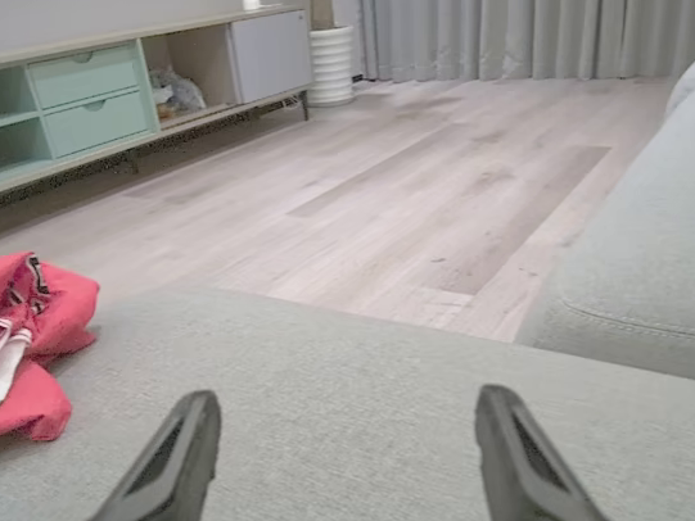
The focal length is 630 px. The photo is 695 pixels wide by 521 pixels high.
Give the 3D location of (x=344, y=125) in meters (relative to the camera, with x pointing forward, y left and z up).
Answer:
(3.116, 0.013, 0.624)

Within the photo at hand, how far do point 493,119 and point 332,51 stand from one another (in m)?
1.025

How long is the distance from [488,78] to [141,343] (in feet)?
12.131

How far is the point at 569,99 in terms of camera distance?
3.137 metres

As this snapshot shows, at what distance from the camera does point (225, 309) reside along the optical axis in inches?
21.52

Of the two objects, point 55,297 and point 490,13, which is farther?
point 490,13

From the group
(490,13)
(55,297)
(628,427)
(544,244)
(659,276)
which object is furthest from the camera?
(490,13)

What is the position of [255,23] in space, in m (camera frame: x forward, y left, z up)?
(2.870, 0.394, 0.994)

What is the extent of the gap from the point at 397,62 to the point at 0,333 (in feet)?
13.044

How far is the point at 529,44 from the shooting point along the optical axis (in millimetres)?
3720

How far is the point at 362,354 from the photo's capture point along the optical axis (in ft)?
1.426

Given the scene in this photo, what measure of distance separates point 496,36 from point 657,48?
85.0cm

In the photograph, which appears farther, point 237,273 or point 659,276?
point 237,273

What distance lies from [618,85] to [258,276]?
250.2 cm

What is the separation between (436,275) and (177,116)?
1682 millimetres

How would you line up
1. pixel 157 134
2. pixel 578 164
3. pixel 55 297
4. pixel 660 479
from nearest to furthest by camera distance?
pixel 660 479 → pixel 55 297 → pixel 578 164 → pixel 157 134

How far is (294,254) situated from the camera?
5.487 ft

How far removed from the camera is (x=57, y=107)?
215.0cm

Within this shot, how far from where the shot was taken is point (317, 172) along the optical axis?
2377 millimetres

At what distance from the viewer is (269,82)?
9.796 ft

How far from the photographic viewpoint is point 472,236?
1647mm

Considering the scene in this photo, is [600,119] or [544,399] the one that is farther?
[600,119]

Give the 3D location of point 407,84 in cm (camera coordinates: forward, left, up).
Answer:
(402.2, -36.2, 104.3)
